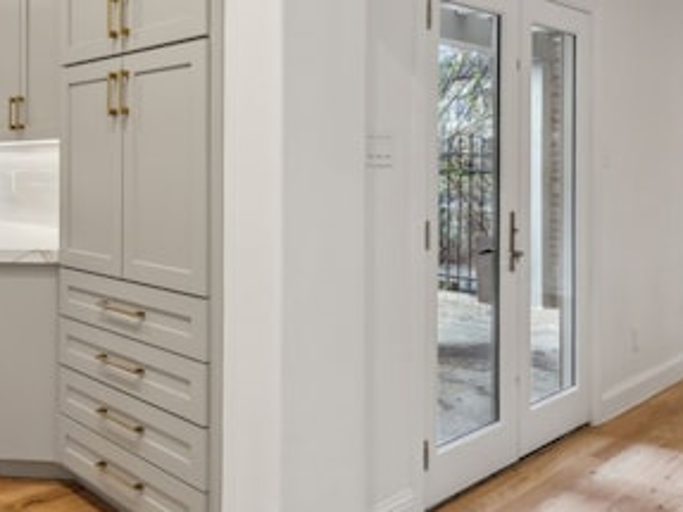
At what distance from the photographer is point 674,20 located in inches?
183

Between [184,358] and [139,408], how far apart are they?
31cm

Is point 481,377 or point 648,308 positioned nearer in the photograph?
point 481,377

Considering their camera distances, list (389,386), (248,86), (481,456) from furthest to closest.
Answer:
(481,456)
(389,386)
(248,86)

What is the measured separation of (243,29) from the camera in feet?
6.66

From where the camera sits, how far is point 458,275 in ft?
10.2

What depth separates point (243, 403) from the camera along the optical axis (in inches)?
85.4

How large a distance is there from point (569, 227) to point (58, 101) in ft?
7.96

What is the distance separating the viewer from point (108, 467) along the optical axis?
261 centimetres

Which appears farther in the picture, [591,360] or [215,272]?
[591,360]

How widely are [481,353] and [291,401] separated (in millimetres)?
1339

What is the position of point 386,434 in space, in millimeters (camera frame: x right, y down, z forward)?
(126, 584, 2639)

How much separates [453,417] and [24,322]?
5.65ft

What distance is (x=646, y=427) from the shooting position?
13.5ft

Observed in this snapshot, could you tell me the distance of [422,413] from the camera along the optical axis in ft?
9.22

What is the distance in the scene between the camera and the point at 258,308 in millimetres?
2096

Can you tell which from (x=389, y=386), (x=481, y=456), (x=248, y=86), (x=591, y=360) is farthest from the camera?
(x=591, y=360)

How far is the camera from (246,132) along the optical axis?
6.77ft

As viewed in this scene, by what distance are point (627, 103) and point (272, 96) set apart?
270cm

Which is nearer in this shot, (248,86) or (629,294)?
(248,86)

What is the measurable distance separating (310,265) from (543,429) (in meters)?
1.94

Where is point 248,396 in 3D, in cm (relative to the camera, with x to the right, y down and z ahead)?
(-27, 40, 215)

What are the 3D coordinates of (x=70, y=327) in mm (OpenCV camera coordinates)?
(-1034, 279, 2723)
